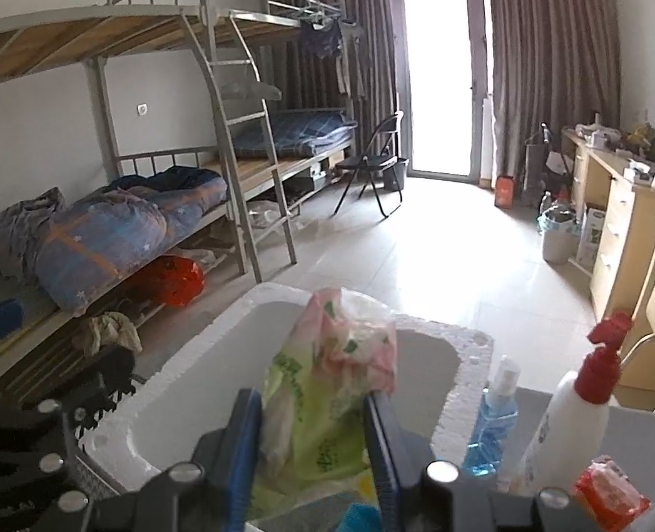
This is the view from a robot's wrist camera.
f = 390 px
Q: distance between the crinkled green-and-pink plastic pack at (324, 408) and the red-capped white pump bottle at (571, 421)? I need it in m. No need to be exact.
0.18
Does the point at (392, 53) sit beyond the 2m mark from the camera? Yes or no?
yes
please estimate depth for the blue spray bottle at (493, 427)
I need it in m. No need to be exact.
0.25
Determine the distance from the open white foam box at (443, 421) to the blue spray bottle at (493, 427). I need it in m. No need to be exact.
0.12
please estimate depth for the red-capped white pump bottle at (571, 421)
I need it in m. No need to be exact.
0.18
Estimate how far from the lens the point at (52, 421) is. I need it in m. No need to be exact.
0.09
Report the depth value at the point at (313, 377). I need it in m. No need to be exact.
0.11
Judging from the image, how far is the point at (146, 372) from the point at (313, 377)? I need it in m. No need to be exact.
1.60
